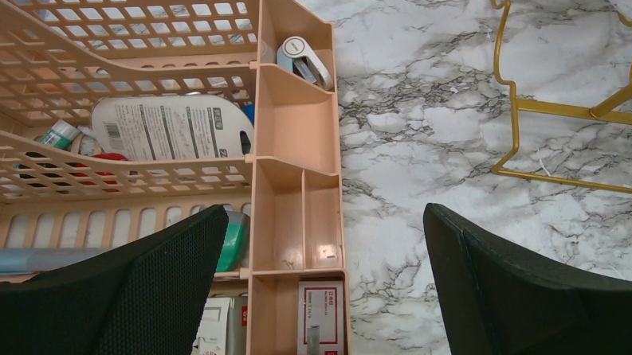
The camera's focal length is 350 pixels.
Is the peach organiser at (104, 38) beyond where the jaws end up after a 40 cm advance along their pointing direction? Yes or no? Answer: no
Please say if the peach organiser is on the left or right of the tool. Answer: left
